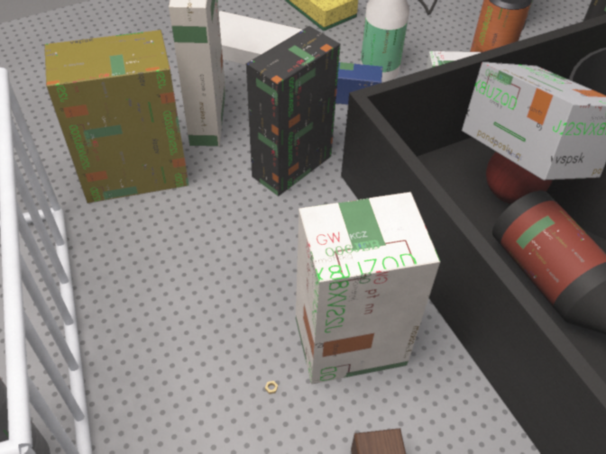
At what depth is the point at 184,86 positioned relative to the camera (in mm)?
702

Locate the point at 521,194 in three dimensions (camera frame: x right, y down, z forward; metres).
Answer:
(0.227, -0.034, 0.681)

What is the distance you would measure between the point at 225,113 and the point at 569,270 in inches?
17.18

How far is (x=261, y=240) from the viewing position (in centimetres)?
68.6

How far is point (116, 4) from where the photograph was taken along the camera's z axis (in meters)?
0.946

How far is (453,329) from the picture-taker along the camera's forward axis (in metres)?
0.621

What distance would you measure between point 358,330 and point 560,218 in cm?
23.9

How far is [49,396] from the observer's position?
57.4cm

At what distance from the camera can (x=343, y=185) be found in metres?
0.738

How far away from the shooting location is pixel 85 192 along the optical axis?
697 mm

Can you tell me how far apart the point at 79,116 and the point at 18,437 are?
1.135ft

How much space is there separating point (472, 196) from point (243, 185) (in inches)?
10.04

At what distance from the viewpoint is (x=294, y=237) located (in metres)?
0.690

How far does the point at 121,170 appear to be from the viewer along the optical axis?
68.7 cm

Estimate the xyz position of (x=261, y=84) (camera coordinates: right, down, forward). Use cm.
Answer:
(-3.9, -13.4, 62.3)

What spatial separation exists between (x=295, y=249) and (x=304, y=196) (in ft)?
0.238

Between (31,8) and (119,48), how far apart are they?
165.1cm

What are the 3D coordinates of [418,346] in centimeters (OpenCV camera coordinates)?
(10.8, 11.1, 61.3)
